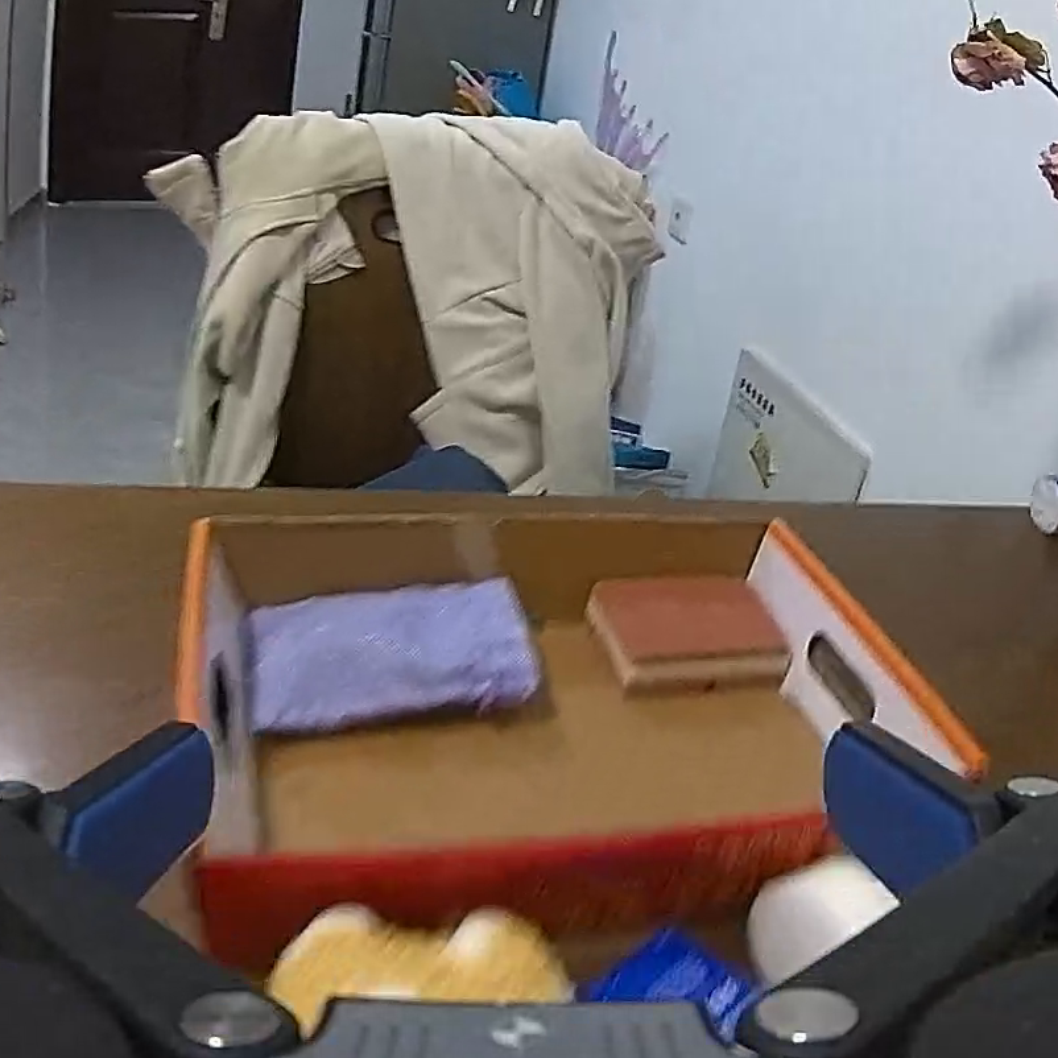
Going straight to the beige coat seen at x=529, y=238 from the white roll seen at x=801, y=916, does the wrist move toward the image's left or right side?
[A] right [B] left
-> [B] left
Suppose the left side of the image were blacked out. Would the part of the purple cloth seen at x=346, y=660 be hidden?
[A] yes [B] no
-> [A] yes
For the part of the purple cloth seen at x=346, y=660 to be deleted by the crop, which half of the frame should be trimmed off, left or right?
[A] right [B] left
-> [B] left
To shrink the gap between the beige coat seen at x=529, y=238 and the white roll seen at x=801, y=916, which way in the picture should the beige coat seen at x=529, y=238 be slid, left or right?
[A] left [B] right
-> [B] right
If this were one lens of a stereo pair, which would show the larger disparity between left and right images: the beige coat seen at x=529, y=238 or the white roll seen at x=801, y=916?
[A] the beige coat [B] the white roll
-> [B] the white roll
